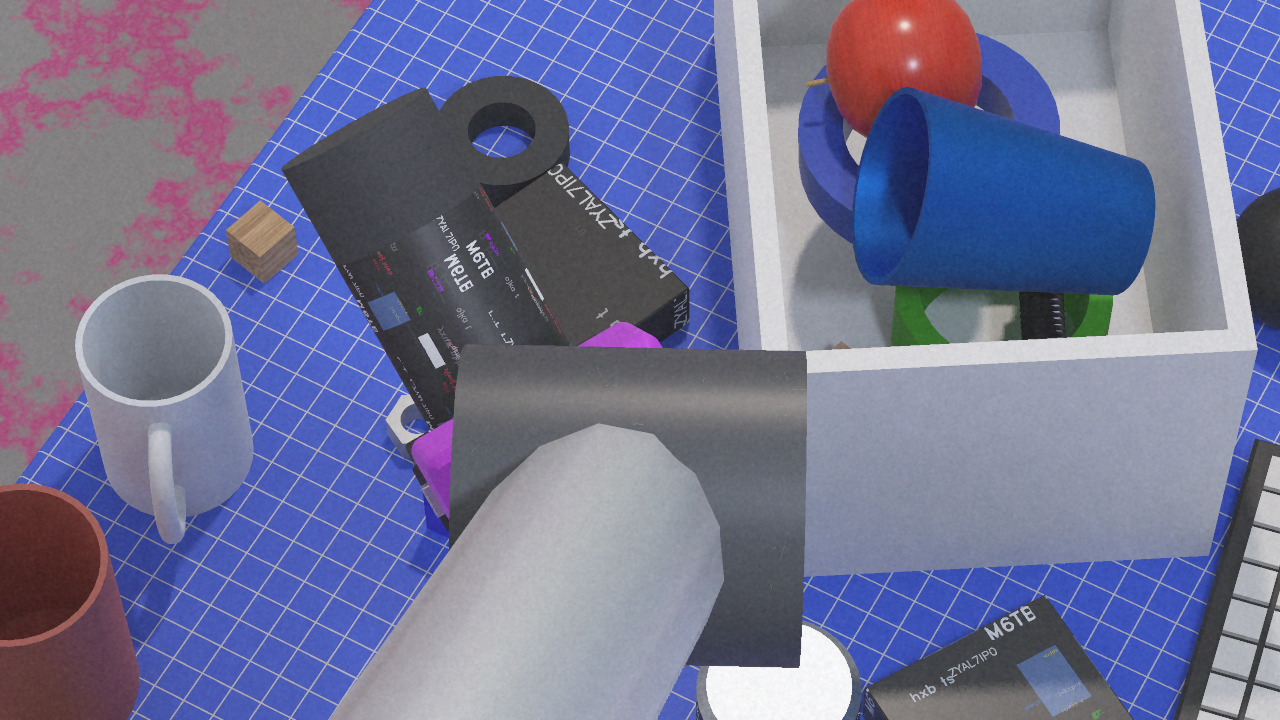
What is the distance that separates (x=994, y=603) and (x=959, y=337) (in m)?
0.14

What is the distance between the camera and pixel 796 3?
1806 mm

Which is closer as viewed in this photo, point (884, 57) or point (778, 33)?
point (884, 57)

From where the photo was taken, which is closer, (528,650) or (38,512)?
(528,650)

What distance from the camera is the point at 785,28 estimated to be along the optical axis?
182.3cm

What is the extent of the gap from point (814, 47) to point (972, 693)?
366 millimetres

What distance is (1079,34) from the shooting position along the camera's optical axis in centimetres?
183.6

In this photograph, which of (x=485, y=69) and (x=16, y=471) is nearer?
(x=485, y=69)

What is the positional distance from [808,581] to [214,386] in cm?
27.5

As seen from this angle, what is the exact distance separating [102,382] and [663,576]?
2.314 ft

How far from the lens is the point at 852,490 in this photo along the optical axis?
1.62 m

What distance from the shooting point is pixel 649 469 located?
3.499ft

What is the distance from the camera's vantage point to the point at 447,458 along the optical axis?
4.066ft

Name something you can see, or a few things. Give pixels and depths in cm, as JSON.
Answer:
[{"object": "cup", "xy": [994, 204], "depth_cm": 157.7}]

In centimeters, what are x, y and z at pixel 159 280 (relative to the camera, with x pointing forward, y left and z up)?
(165.6, 20.9, 3.5)

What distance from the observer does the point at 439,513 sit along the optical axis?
4.248ft

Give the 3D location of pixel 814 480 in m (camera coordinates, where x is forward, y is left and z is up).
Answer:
(1.611, -0.074, -0.051)

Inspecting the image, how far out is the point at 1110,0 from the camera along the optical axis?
1818 millimetres
